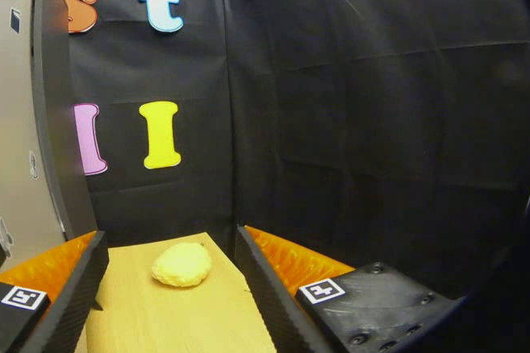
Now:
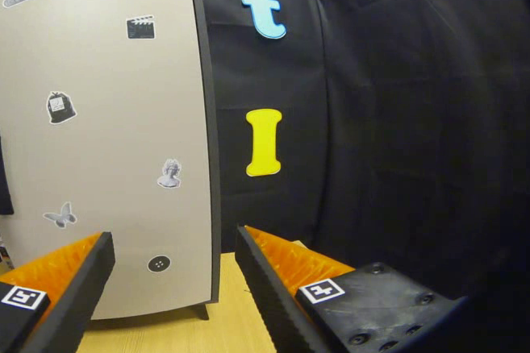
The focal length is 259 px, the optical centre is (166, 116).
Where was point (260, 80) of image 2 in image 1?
[156, 74]
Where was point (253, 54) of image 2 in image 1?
[149, 48]
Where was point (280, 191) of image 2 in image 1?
[182, 183]
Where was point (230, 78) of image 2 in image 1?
[123, 72]
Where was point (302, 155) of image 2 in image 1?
[204, 146]
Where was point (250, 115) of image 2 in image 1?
[143, 108]
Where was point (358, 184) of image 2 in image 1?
[266, 174]
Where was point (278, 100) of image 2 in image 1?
[175, 92]
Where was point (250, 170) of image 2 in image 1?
[148, 163]
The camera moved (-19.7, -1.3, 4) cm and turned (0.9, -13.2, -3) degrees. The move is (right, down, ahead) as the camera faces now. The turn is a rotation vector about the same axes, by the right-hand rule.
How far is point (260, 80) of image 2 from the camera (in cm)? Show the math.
Match in image 1: (156, 74)
Lens distortion: too large to triangulate
Estimated depth ~ 107.9 cm
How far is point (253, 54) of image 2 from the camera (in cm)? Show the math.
Match in image 1: (149, 48)
Lens distortion: too large to triangulate
Estimated depth ~ 108.3 cm
